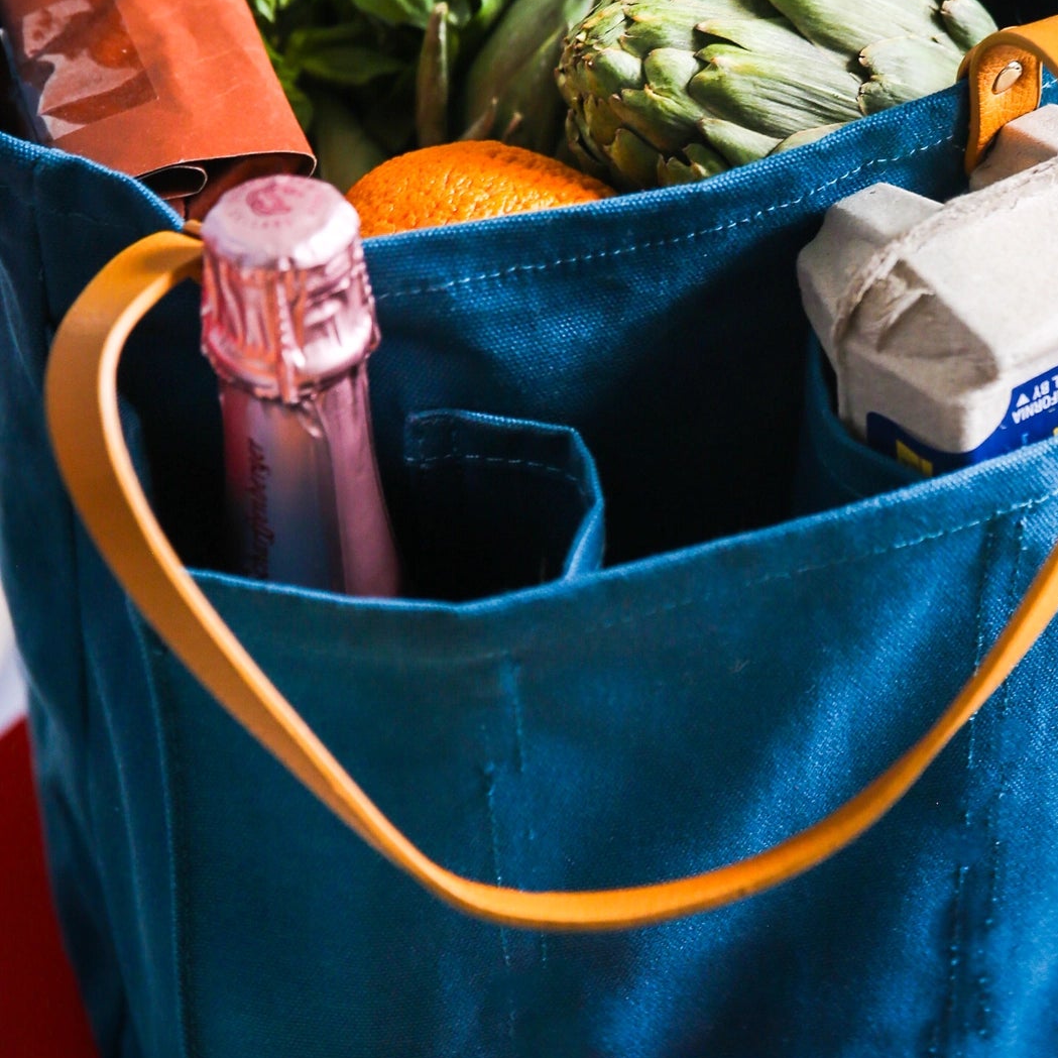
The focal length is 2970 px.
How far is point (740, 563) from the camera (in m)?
0.740
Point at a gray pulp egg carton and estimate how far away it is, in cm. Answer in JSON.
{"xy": [1014, 289], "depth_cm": 76.6}
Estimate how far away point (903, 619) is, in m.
0.772
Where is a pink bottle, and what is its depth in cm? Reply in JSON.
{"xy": [297, 385], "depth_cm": 72.5}
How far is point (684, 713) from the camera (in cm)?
76.2
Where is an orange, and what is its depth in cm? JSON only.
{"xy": [465, 186], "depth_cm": 85.3}
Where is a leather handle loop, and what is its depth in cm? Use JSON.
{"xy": [855, 817], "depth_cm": 74.6}
